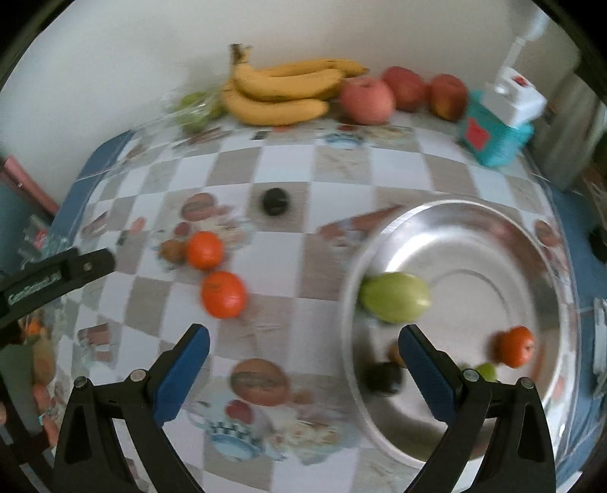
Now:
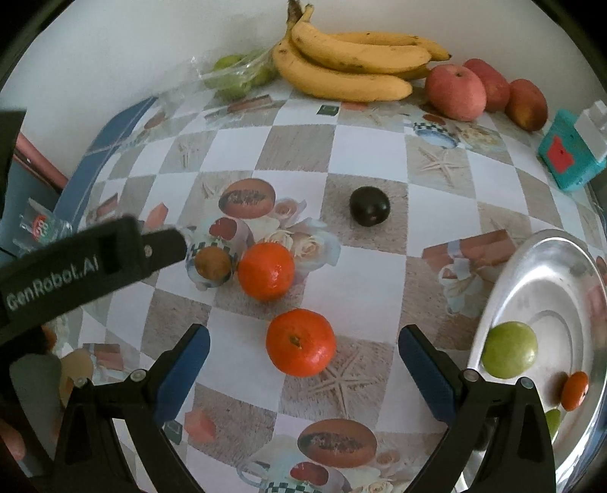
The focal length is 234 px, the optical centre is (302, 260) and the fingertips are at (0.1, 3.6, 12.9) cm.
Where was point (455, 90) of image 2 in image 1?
[359, 100]
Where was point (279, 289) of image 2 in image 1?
[211, 262]
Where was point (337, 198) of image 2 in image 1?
[258, 200]
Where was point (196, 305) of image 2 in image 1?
[162, 283]
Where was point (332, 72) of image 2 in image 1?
[263, 103]
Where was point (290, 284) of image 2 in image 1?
[221, 260]
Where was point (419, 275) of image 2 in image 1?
[315, 246]
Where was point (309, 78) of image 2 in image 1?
[246, 111]
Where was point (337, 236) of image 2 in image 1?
[254, 226]
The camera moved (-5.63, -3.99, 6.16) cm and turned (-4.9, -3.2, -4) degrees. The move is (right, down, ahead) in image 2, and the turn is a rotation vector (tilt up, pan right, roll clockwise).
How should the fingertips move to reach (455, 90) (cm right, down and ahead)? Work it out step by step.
In image 1: (359, 100)
Lens distortion: too large to triangulate
Depth ≈ 15.0 cm
Right of the camera ≈ 15.5 cm
Down from the camera ≈ -17.3 cm
From the fingertips = (right, down, depth) - fingertips = (15.5, -17.3, 15.0) - (0.1, 3.6, 12.9) = (15.4, -20.9, 2.1) cm
Is that point where the fingertips would close? no
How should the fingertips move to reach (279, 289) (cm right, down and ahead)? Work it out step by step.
In image 1: (211, 262)
Lens distortion: too large to triangulate
Depth ≈ 13.8 cm
Right of the camera = (x - centre x) * depth / focal length = (279 - 302) * 13.8 / 234 = -1.4 cm
Down from the camera = (y - centre y) * depth / focal length = (289 - 260) * 13.8 / 234 = 1.7 cm
From the fingertips = (right, down, depth) - fingertips = (-1.4, 1.7, 13.8) - (0.1, 3.6, 12.9) = (-1.5, -1.9, 0.9) cm
Is that point where the fingertips would close? maybe
